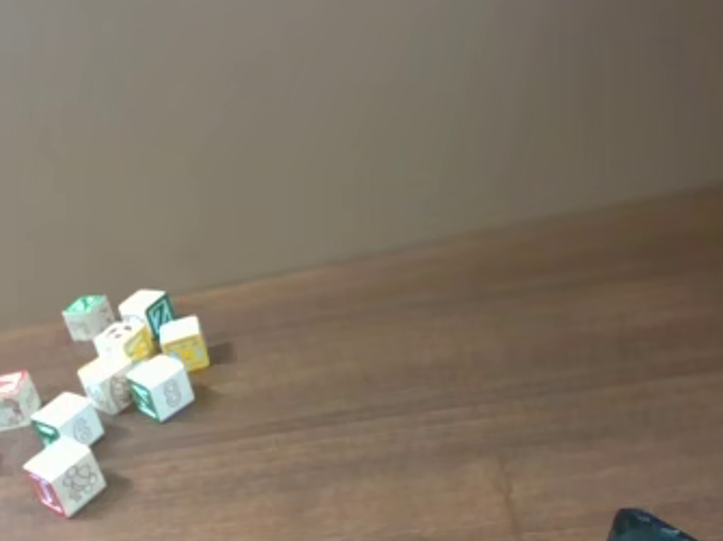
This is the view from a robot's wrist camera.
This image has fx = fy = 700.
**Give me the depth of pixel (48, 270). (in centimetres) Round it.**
About 62 centimetres.

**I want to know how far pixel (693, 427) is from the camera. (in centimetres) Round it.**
Depth: 37 centimetres.

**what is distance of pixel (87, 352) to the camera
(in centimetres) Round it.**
56 centimetres, roughly.

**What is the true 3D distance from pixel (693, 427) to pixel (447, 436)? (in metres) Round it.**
I'd say 0.12 metres.

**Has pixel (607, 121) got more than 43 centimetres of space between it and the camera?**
Yes.

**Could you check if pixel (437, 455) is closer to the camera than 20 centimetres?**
No.

